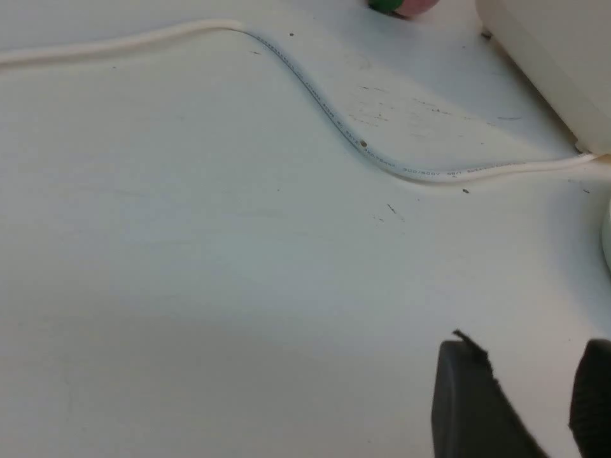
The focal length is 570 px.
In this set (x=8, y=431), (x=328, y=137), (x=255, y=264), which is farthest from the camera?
(x=328, y=137)

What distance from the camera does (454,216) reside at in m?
0.329

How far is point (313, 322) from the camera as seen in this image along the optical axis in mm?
247

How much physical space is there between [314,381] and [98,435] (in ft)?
0.267

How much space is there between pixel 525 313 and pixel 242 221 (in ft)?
0.490

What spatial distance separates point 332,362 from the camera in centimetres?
23.6

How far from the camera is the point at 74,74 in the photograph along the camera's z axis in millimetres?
316

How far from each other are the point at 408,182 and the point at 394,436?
163mm

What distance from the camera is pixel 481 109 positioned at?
17.02 inches

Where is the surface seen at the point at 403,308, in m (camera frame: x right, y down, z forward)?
(0.046, 0.037, 0.268)

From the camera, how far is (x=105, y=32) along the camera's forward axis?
353 mm

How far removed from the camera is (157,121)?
1.014ft

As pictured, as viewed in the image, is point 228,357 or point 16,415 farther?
point 228,357

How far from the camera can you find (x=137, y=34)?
1.158 feet

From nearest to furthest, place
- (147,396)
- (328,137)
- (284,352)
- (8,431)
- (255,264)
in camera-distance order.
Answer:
1. (8,431)
2. (147,396)
3. (284,352)
4. (255,264)
5. (328,137)

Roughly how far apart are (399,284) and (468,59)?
0.924ft

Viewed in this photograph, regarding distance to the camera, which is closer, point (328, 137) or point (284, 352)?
point (284, 352)

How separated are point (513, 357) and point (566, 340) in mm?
38

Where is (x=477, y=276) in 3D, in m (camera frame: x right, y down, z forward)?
(0.090, 0.025, 0.299)

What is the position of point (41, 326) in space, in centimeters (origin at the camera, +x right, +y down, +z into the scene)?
(-9.6, 3.5, 20.9)

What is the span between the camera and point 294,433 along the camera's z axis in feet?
0.686

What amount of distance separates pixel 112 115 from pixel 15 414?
0.546 feet

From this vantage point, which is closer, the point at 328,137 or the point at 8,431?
the point at 8,431
